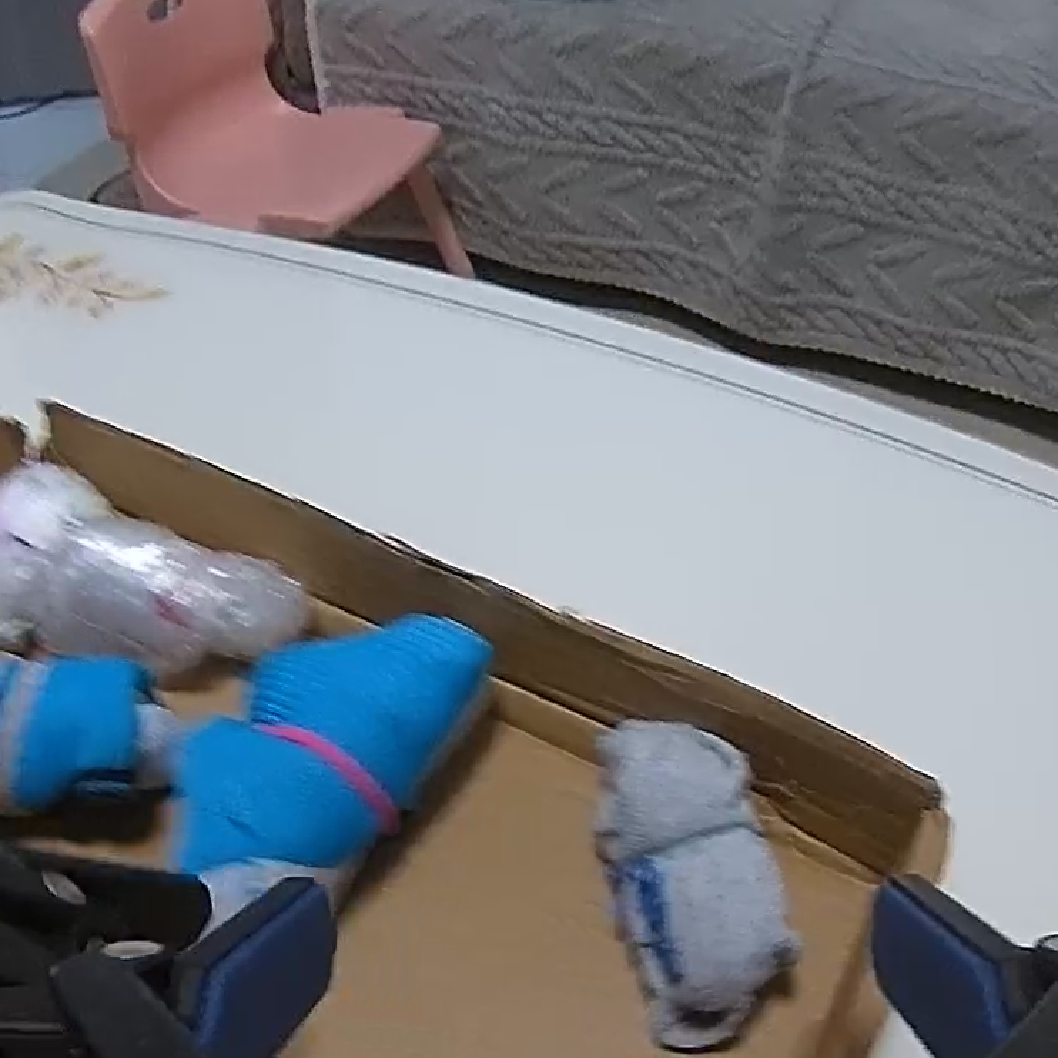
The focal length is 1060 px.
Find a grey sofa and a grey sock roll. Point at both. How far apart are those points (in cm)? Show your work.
Grey sofa: at (896, 146), depth ≈ 89.2 cm
Grey sock roll: at (696, 873), depth ≈ 22.1 cm
Difference in the image plane ≈ 58.3 cm
Depth difference = 89.2 - 22.1 = 67.1 cm
Distance = √(difference in the image plane² + depth difference²) = √(58.3² + 67.1²) = 88.9 cm
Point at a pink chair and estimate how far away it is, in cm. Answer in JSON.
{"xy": [241, 90], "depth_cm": 102.8}
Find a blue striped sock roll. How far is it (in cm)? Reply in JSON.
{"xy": [19, 725], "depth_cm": 24.6}
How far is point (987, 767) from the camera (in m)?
0.287
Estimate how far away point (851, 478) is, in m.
0.359
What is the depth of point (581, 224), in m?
1.100
